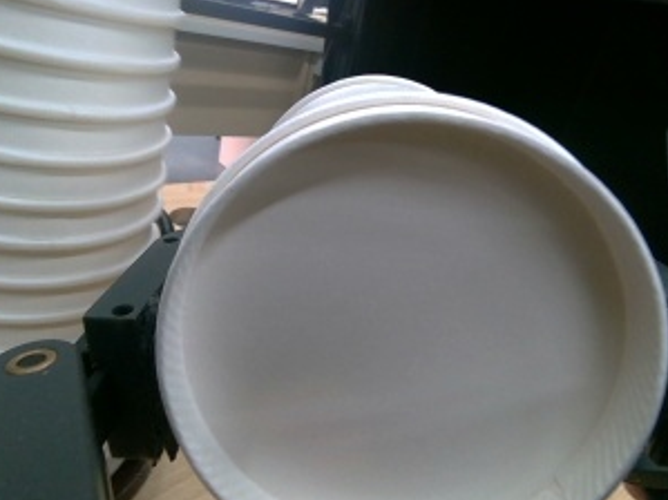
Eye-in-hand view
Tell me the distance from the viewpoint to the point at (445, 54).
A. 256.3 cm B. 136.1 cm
B

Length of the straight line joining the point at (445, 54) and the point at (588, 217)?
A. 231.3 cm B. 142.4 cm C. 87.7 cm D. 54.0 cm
B

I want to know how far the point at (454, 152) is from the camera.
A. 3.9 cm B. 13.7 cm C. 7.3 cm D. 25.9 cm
C

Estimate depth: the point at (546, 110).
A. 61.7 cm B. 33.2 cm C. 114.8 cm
C

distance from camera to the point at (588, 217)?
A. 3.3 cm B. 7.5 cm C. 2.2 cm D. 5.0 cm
B

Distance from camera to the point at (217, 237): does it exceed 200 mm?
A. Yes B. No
B

